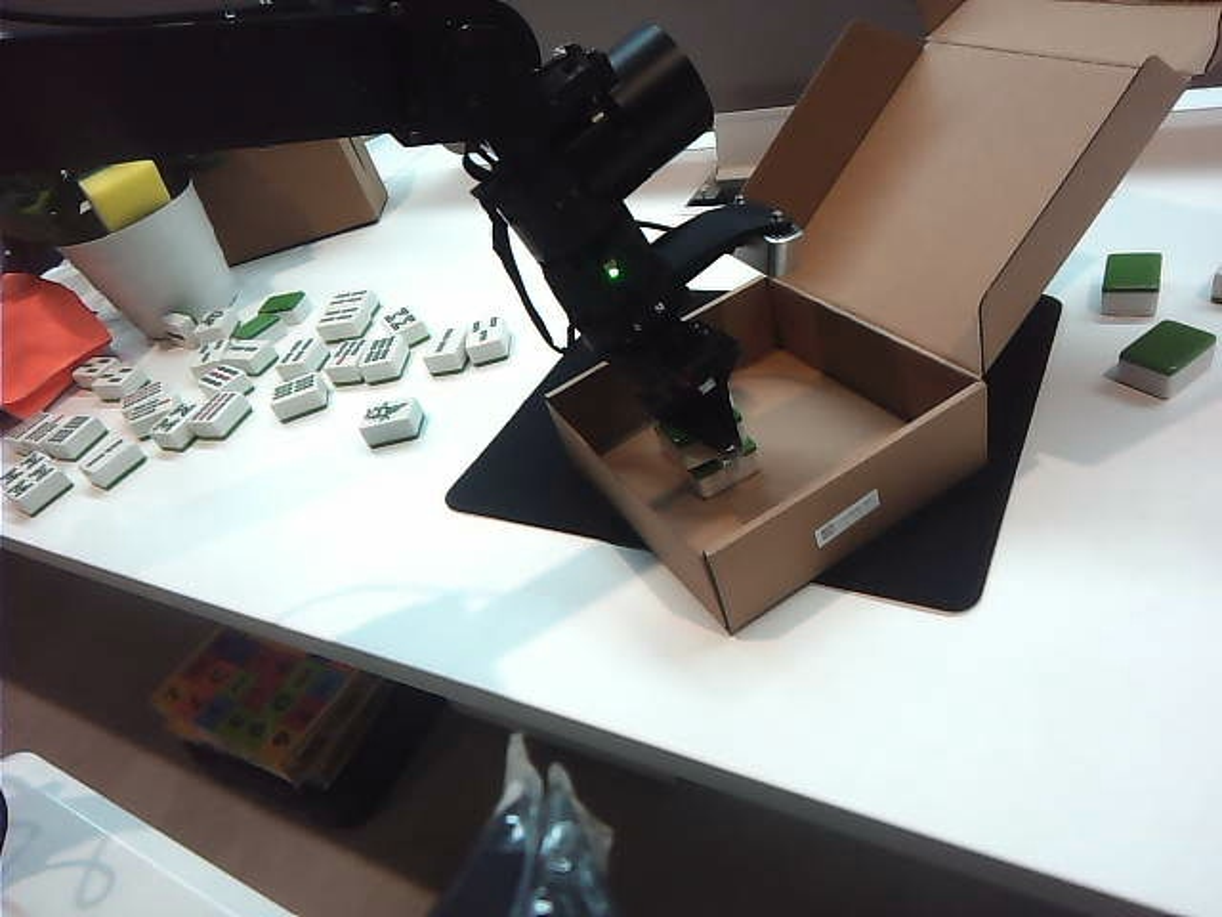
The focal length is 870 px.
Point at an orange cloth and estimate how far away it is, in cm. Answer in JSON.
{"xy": [48, 329], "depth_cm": 93.6}
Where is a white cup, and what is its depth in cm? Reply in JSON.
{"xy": [163, 266], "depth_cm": 93.1}
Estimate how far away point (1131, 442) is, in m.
0.492
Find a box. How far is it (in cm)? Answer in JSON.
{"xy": [944, 163], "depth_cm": 54.4}
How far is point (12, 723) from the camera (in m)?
1.634
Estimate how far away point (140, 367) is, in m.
0.946
